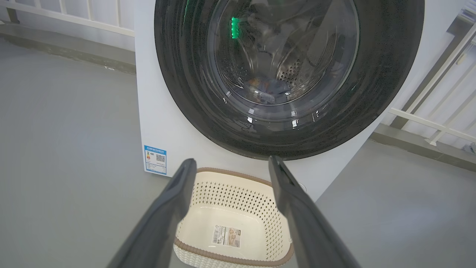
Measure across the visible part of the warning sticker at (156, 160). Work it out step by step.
Actual size ≈ 6.6 cm
Endpoints: (145, 160), (166, 160)
Size in pixels = 166 - 145 = 21 px
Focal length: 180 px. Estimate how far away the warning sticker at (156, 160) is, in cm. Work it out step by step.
Distance = focal length * actual size / size in pixels = 180 * 6.6 / 21 = 56.6 cm
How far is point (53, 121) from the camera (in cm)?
67.7
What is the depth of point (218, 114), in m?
0.413
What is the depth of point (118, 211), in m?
0.481
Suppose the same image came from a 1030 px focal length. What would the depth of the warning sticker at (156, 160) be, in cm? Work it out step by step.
Distance = focal length * actual size / size in pixels = 1030 * 6.6 / 21 = 323.7 cm
